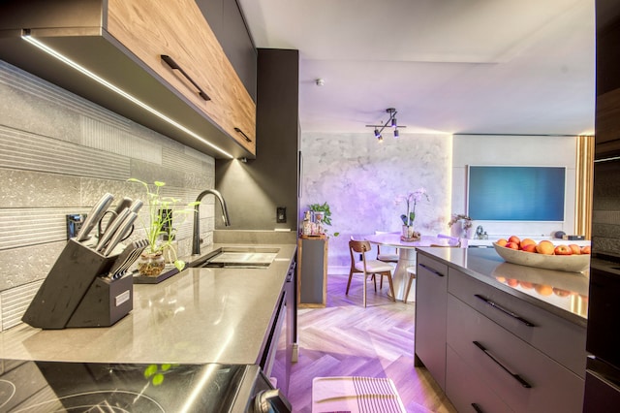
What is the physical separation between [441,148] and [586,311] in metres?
4.57

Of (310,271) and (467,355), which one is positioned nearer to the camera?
(467,355)

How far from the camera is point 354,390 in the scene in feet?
3.86

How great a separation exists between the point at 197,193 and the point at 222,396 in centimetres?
164

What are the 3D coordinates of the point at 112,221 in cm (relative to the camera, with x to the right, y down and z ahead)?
(-53, 4, 69)

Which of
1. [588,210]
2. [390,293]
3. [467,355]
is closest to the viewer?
[467,355]

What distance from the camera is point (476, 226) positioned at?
473 centimetres

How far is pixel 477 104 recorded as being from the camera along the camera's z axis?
337 cm

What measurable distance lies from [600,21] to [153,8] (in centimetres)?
120

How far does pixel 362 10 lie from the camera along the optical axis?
165cm

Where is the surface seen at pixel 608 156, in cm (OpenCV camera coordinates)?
(77, -13, 66)

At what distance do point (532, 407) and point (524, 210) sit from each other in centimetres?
491

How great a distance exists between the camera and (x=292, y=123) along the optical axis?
2.19 meters

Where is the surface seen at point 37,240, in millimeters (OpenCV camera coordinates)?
(-783, 99, 740)

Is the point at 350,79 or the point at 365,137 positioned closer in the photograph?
the point at 350,79

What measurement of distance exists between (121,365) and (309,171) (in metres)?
4.44

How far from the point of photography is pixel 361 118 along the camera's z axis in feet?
13.0

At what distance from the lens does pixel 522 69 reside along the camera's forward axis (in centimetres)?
246

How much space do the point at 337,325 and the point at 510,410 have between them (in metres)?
1.75

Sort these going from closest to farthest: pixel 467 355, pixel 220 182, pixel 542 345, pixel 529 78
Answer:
pixel 542 345 → pixel 467 355 → pixel 220 182 → pixel 529 78

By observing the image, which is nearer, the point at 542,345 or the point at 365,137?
the point at 542,345

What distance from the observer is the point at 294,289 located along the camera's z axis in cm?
194

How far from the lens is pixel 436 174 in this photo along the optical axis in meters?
4.87
